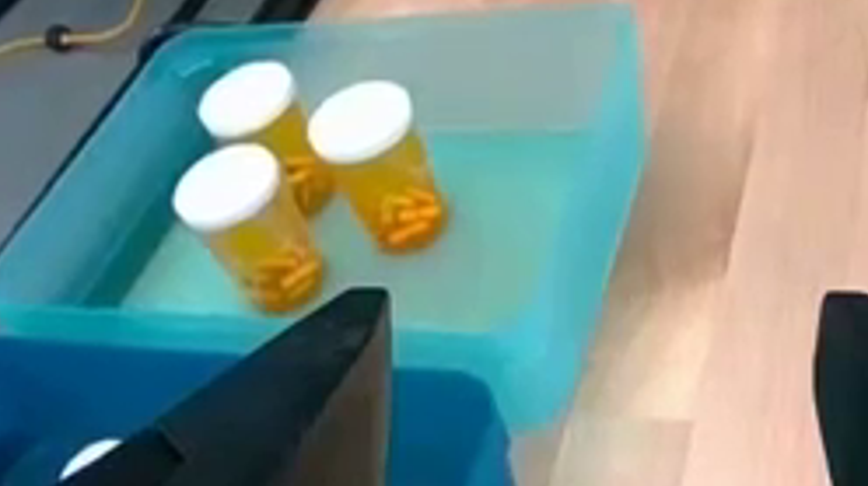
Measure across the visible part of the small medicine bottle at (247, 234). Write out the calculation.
Actual size ≈ 3.8 cm
Endpoints: (221, 257), (291, 199)
Size in pixels = √((291 - 221)² + (257 - 199)²) = 91 px
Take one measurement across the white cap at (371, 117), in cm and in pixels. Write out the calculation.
Actual size ≈ 4.5 cm
Endpoints: (312, 147), (406, 100)
Size in pixels = √((406 - 312)² + (147 - 100)²) = 105 px
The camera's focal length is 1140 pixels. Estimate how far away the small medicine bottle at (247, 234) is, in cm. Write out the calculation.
Distance from the camera = focal length · actual size / size in pixels = 1140 · 3.8 / 91 = 47.6 cm
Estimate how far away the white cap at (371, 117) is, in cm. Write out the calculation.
Distance from the camera = focal length · actual size / size in pixels = 1140 · 4.5 / 105 = 48.9 cm
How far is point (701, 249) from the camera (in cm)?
46.7
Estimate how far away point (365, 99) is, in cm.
49.3
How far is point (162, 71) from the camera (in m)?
0.584
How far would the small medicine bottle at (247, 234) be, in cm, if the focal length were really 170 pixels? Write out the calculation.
Distance from the camera = focal length · actual size / size in pixels = 170 · 3.8 / 91 = 7.1 cm
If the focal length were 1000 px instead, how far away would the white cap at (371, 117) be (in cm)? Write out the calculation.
Distance from the camera = focal length · actual size / size in pixels = 1000 · 4.5 / 105 = 42.9 cm
